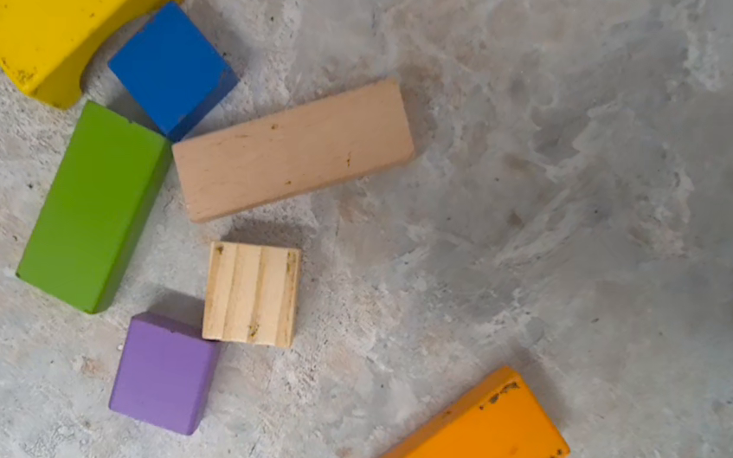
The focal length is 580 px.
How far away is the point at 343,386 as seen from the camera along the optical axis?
20.0 centimetres

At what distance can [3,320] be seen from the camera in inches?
7.60

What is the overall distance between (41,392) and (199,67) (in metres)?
0.120

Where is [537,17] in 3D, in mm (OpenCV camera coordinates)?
(55, -65, 205)

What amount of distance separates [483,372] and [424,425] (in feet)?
0.086

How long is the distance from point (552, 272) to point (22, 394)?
0.621ft

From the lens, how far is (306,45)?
7.87 inches

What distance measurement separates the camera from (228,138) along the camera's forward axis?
0.183 metres

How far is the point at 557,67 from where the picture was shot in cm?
20.5

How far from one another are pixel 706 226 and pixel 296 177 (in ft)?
0.448

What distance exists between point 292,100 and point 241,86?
0.060 feet

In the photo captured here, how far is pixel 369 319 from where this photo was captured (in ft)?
0.659

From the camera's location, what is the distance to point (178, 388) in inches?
7.16

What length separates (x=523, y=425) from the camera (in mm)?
189

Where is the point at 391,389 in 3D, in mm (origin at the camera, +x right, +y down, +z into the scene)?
(7, 52, 201)

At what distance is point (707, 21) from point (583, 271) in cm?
8.6

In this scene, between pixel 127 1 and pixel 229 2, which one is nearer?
pixel 127 1

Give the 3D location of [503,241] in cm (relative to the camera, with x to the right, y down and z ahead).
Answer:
(4.4, 0.5, 20.4)

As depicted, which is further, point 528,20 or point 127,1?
point 528,20

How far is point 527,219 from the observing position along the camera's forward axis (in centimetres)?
20.4

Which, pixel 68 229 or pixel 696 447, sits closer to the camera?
pixel 68 229
